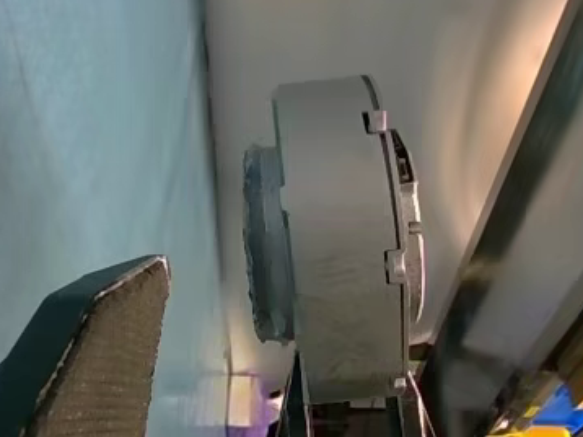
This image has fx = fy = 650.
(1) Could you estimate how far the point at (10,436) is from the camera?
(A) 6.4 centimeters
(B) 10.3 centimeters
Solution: (A) 6.4 centimeters
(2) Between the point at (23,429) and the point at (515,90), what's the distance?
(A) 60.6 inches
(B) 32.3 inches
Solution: (B) 32.3 inches
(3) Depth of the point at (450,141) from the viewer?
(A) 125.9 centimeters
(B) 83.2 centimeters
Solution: (B) 83.2 centimeters
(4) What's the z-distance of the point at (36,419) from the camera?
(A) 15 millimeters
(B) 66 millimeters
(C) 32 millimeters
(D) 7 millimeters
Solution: (B) 66 millimeters
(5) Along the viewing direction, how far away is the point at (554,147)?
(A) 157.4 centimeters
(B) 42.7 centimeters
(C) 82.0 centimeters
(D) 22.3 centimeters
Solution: (C) 82.0 centimeters
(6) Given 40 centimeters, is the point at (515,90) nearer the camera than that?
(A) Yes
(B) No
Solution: (B) No
